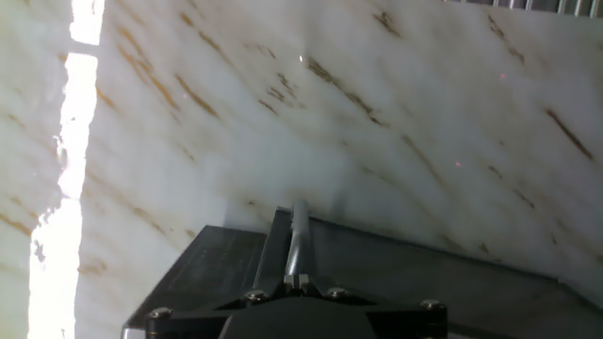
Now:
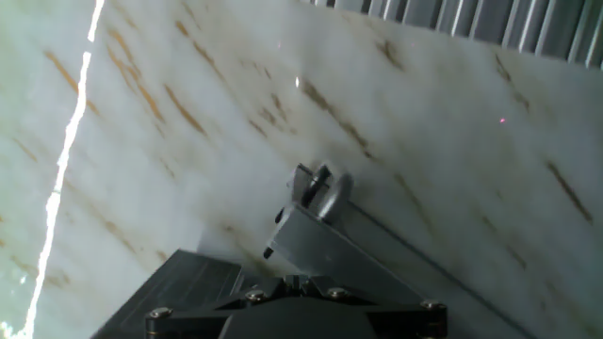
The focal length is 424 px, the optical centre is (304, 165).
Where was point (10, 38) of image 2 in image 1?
[24, 43]
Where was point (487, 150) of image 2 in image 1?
[487, 105]
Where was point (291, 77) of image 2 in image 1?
[295, 56]
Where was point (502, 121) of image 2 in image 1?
[500, 77]
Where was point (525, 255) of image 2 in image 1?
[531, 202]
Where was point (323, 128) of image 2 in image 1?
[330, 100]
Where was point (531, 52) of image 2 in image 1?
[522, 7]
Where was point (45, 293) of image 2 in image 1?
[85, 281]
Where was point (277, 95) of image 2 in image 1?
[283, 74]
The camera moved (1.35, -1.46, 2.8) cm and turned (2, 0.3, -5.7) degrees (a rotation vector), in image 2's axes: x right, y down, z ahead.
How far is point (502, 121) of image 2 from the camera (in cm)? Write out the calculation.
Same point in image 1: (500, 77)
Lens distortion: small
Corrected for the turn = (500, 77) rotated by (-2, -0.3, 5.7) degrees = (503, 112)
Parallax in y = 112 − 121 = -9 px, too small to triangulate
Estimated depth ≈ 49.6 cm
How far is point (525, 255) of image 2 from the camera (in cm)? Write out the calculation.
Same point in image 1: (531, 202)
Lens distortion: small
Corrected for the turn = (531, 202) rotated by (-2, -0.3, 5.7) degrees = (524, 239)
Parallax in y = 239 − 255 = -16 px
Pixels from centre = 239 − 165 = 74 px
Depth = (focal length × move down − pixels from centre × move ahead) / parallax = (424 × (-1.46) − 74 × 2.8) / (-16) = (-619.04 − 207.2) / (-16) = -826.24 / (-16) = 51.6 cm
